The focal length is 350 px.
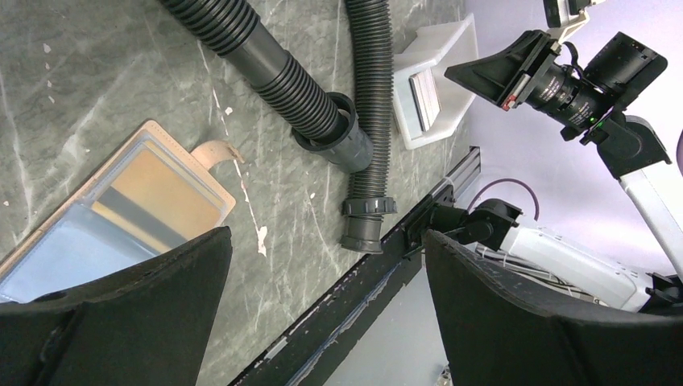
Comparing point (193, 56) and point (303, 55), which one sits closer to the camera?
point (193, 56)

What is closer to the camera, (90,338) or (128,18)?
(90,338)

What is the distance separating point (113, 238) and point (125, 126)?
0.081m

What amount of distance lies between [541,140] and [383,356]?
22.17 inches

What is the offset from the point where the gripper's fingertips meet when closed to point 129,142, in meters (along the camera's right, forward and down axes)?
(-0.146, 0.099, -0.055)

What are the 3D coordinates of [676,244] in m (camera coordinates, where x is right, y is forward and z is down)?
(0.419, 0.429, 0.061)

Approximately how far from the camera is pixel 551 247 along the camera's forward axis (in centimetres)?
53.1

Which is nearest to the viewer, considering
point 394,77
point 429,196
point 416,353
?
point 394,77

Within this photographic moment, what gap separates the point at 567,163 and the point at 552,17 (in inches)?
16.32

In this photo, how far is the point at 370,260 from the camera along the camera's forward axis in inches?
20.81

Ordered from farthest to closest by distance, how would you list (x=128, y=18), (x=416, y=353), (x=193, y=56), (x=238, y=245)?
(x=416, y=353)
(x=238, y=245)
(x=193, y=56)
(x=128, y=18)

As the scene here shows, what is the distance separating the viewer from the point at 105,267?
0.246 m

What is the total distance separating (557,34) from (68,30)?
495mm

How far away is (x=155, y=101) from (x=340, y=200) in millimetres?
250

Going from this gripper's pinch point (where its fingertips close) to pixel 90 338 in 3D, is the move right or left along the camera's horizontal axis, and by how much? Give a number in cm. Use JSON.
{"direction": "left", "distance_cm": 4.2}

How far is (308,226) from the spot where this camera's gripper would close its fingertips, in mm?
266

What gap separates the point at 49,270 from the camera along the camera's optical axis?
22.1cm

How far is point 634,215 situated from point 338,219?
654 mm

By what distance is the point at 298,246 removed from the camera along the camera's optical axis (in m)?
0.403

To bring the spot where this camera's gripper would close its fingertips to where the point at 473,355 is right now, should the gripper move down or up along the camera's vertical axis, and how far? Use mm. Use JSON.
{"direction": "down", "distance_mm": 26}

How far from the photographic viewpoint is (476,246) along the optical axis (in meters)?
0.609

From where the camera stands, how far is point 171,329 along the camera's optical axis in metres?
0.098

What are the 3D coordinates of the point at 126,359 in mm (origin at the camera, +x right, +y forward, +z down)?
(-48, 77, 37)

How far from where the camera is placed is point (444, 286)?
0.120 m

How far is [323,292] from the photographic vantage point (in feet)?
1.487

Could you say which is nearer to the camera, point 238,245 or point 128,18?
point 128,18

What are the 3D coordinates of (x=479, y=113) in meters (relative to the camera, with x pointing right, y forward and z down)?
(0.326, 0.813, -0.191)
